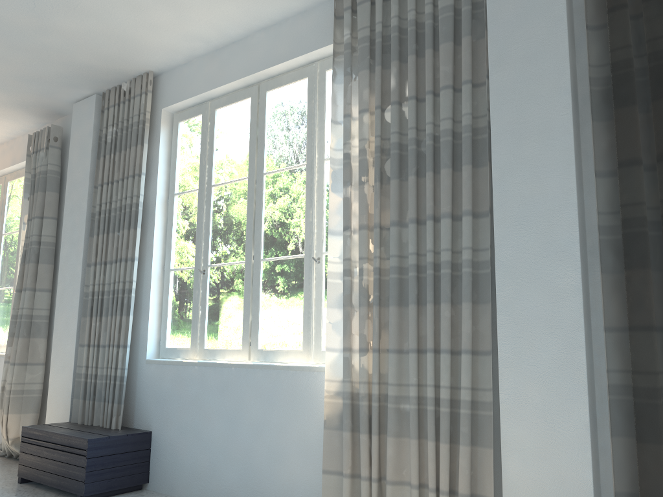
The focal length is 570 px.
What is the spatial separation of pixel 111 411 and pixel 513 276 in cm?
323

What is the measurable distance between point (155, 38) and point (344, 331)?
104 inches

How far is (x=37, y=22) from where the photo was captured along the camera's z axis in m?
3.98

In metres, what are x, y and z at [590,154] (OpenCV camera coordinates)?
(1.16, -0.45, 2.58)

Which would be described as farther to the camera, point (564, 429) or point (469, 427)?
point (469, 427)

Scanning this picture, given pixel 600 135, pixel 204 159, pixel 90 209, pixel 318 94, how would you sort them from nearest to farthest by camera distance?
pixel 600 135 → pixel 318 94 → pixel 204 159 → pixel 90 209

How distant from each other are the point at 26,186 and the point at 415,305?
4410 mm

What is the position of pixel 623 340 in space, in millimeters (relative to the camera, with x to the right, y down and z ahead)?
(1214, 351, 2389)

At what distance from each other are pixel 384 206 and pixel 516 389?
3.92 ft

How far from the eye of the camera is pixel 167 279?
447 centimetres

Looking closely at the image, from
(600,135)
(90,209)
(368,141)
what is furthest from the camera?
(90,209)

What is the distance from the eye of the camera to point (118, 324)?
14.5 feet

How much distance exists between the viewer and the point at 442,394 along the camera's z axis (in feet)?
8.93

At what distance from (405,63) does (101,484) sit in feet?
10.9

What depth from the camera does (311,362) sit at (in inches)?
138

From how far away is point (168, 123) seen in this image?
15.4ft

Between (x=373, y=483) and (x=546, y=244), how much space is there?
145cm

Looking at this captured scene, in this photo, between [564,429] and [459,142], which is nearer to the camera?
[564,429]

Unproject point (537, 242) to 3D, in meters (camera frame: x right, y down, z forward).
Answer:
(0.92, -0.06, 2.55)

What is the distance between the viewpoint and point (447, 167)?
9.48 ft

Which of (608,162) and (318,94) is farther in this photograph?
(318,94)

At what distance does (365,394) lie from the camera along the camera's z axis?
9.81ft

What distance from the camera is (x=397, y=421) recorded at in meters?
2.89
